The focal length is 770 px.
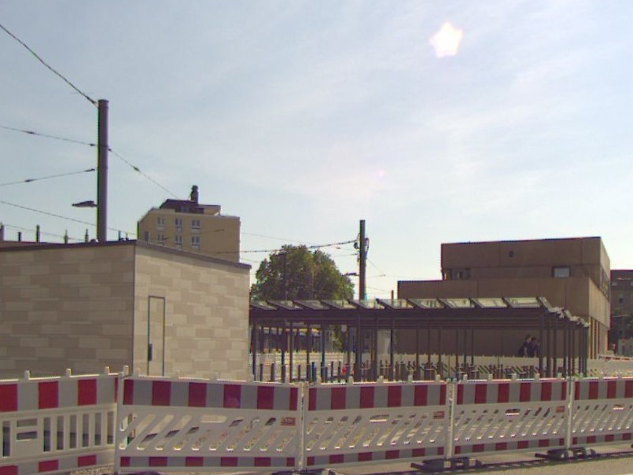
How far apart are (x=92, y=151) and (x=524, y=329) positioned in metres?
22.9

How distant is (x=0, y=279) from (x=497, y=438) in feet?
26.3

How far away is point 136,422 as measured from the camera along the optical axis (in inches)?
445

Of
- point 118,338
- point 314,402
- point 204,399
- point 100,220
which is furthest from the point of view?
point 100,220

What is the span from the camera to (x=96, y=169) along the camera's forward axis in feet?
61.6

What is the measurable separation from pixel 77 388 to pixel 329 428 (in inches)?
282

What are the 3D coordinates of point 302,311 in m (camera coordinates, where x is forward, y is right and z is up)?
(21.97, -0.43, -2.02)

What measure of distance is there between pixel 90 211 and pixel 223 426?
294 inches

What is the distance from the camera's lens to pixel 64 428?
37.8 ft

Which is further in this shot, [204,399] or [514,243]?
[514,243]

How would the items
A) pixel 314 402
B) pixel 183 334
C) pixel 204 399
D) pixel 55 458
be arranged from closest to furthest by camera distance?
pixel 55 458 < pixel 204 399 < pixel 314 402 < pixel 183 334

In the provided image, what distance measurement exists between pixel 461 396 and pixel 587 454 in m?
1.99

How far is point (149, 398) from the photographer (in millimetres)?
7810

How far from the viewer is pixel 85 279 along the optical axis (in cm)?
1158

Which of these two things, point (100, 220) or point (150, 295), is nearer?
point (150, 295)

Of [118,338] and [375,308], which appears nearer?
[118,338]

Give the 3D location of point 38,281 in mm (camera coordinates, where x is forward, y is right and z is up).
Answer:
(11935, -4372, -647)

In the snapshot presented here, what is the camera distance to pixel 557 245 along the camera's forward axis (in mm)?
45695

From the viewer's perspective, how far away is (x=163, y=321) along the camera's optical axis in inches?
478

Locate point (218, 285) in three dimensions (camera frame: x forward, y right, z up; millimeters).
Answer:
(13793, -1770, -822)

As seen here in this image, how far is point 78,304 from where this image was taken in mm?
11612

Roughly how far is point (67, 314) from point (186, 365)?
218 centimetres

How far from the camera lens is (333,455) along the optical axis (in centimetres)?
886
